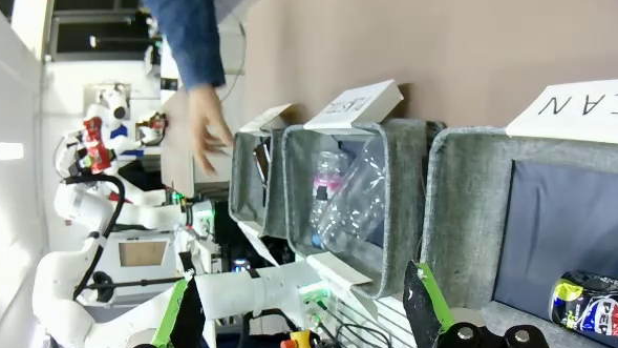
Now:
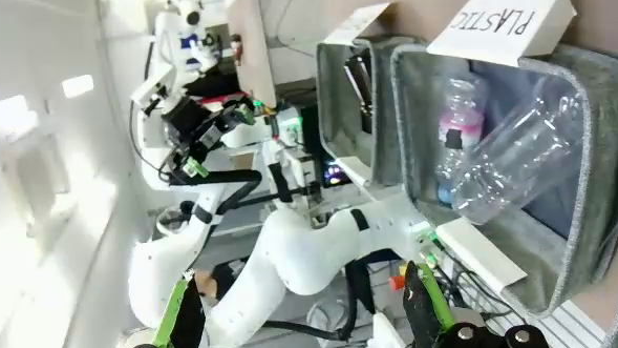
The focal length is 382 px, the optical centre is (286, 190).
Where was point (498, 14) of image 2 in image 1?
[351, 101]
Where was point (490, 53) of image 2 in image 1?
[340, 123]
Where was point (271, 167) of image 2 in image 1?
[181, 254]
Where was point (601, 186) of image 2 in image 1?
[405, 195]
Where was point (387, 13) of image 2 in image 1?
[289, 111]
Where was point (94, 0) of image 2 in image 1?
[40, 71]
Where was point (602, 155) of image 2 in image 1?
[403, 174]
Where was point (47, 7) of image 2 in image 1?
[0, 65]
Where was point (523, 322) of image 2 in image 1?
out of view
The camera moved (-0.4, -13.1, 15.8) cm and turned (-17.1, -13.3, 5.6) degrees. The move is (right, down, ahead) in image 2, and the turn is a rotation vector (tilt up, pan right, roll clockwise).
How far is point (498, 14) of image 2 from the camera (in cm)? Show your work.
In image 1: (351, 101)
Lens distortion: too large to triangulate
Depth ≈ 27.9 cm
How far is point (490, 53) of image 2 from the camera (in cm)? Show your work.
In image 1: (340, 123)
Lens distortion: too large to triangulate
Depth ≈ 26.3 cm
